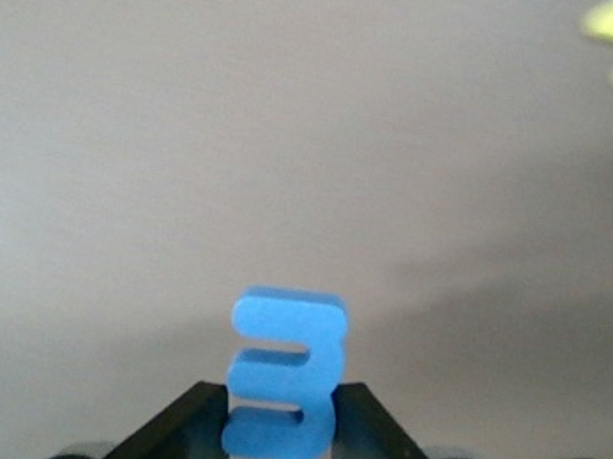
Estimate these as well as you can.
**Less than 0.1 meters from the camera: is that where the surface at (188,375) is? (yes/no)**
no

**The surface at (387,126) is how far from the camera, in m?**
0.225 meters

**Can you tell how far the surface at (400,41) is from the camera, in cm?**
22.3 centimeters

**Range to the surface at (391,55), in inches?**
8.8 inches

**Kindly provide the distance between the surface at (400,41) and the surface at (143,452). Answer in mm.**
154 millimeters

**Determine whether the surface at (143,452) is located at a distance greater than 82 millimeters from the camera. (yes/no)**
yes

